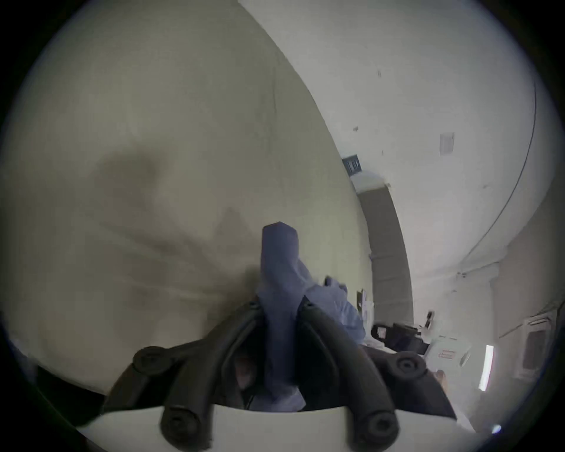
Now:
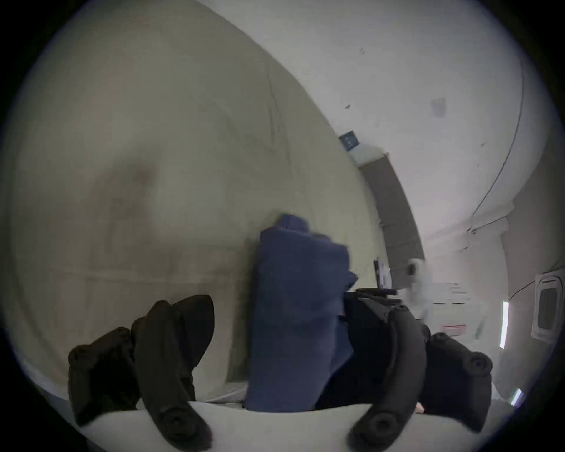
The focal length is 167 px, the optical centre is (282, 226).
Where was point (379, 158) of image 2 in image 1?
[379, 188]
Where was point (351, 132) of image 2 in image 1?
[355, 156]
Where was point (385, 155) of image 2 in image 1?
[386, 186]
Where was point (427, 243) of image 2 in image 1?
[416, 282]
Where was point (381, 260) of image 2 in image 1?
[365, 293]
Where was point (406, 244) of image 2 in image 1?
[395, 279]
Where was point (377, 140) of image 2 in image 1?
[380, 170]
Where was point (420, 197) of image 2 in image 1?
[415, 234]
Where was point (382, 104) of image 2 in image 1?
[390, 133]
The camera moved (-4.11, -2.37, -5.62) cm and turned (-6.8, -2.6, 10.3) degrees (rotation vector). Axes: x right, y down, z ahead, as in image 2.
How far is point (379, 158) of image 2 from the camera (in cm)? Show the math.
Match in image 1: (379, 188)
Lens distortion: too large to triangulate
Estimated depth ≈ 126.4 cm
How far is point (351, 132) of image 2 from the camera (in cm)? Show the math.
Match in image 1: (355, 156)
Lens distortion: too large to triangulate
Estimated depth ≈ 113.0 cm
